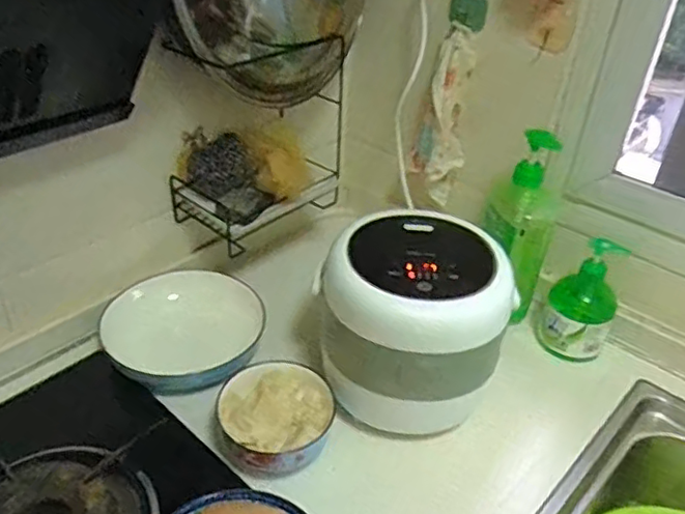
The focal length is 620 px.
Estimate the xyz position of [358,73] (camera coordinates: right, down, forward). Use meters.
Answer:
(0.026, -0.312, 1.051)

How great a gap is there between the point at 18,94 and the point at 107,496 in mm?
378

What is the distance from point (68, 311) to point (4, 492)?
256 millimetres

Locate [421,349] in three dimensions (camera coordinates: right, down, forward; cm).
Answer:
(7.5, 8.9, 59.7)

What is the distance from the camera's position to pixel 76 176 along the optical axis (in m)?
0.723

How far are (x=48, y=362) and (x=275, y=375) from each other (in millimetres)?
302

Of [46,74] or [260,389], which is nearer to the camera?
[46,74]

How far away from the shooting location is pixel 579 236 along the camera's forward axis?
84.5 centimetres

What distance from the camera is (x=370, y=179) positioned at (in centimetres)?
108.4

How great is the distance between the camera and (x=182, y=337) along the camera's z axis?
83.5 centimetres

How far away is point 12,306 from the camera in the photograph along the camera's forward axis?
0.721 m

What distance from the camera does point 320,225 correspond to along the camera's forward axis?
1.049 meters

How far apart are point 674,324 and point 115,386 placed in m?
0.732

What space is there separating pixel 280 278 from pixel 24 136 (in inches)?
18.88

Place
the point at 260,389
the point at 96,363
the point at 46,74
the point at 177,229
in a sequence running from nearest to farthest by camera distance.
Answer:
the point at 46,74 < the point at 260,389 < the point at 96,363 < the point at 177,229

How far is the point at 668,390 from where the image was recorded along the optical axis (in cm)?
80.7

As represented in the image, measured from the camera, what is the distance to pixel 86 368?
76.9 centimetres

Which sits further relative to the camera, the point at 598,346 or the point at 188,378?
the point at 598,346

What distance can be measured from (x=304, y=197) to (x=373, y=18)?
1.153 feet

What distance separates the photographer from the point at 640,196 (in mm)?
788

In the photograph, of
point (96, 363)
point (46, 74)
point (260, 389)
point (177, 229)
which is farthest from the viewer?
point (177, 229)

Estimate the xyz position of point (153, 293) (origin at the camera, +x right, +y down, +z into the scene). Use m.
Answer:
(-0.247, 0.048, 0.802)
